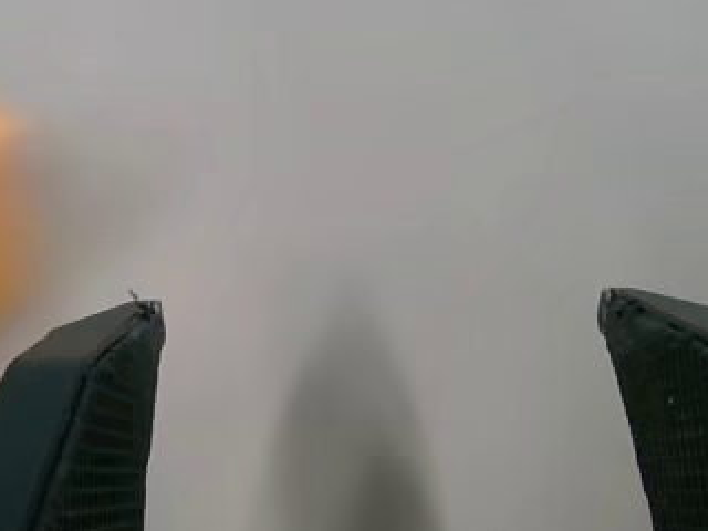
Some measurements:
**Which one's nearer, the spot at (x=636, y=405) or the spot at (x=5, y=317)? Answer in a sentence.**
Between the spot at (x=636, y=405) and the spot at (x=5, y=317), the one that comes first in depth is the spot at (x=636, y=405).

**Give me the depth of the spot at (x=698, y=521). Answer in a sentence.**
The spot at (x=698, y=521) has a depth from the camera of 8.0 cm.

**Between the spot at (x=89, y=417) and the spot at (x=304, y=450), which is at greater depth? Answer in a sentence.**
Between the spot at (x=89, y=417) and the spot at (x=304, y=450), the one lying at greater depth is the spot at (x=304, y=450).

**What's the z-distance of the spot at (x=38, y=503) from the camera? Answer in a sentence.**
Relative to the camera, the spot at (x=38, y=503) sits at a depth of 6.1 cm.

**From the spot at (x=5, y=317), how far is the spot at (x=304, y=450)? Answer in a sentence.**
The spot at (x=304, y=450) lies at a distance from the spot at (x=5, y=317) of about 5.4 cm.

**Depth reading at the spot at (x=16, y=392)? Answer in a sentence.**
The distance from the camera to the spot at (x=16, y=392) comes out to 7.0 cm.

